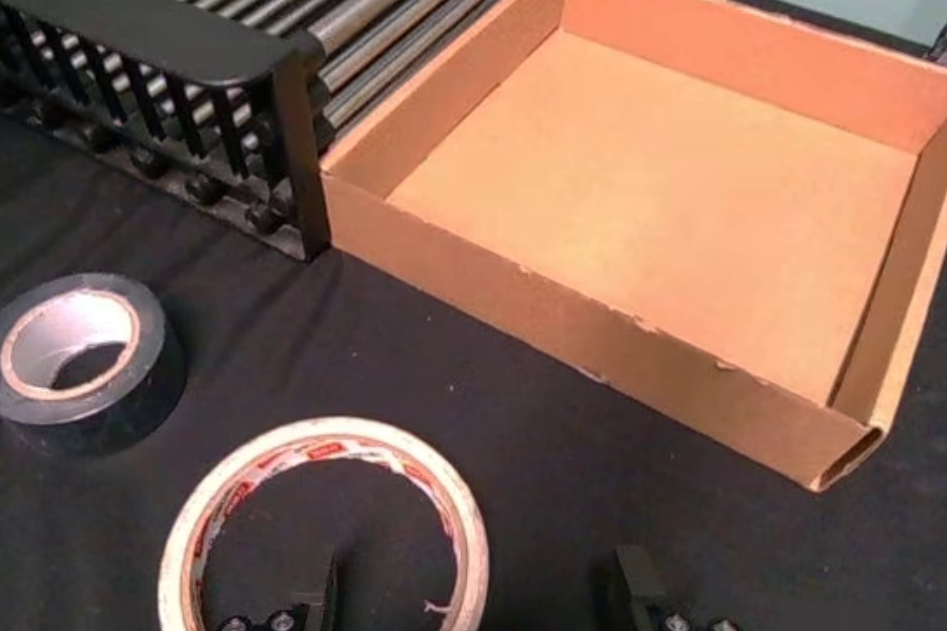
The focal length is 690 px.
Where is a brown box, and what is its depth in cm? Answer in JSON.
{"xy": [695, 193], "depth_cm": 29.8}
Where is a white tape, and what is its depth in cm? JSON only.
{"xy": [325, 438], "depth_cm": 22.2}
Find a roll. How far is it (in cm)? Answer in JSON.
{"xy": [77, 315], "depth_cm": 23.4}
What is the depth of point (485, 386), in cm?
23.8
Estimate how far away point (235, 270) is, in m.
0.268
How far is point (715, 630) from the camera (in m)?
0.153
